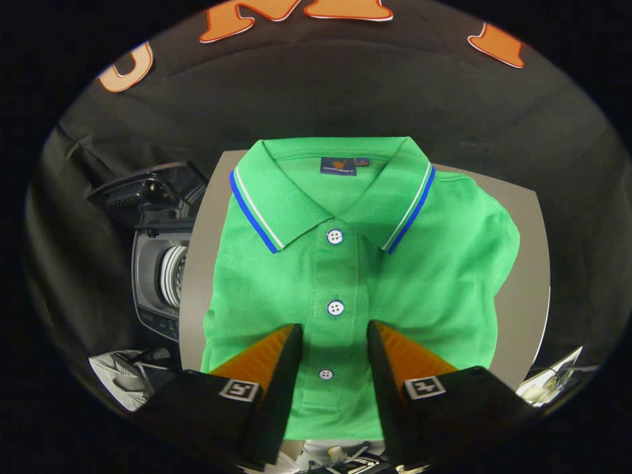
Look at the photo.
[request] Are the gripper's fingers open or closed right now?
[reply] Open
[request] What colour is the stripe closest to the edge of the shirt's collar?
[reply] The stripe nearest the collar's edge is blue.
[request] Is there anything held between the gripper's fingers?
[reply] Nothing appears to be gripped
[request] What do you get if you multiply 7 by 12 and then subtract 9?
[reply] 75
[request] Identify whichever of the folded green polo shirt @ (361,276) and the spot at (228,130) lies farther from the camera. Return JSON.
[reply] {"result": "spot at (228,130)"}
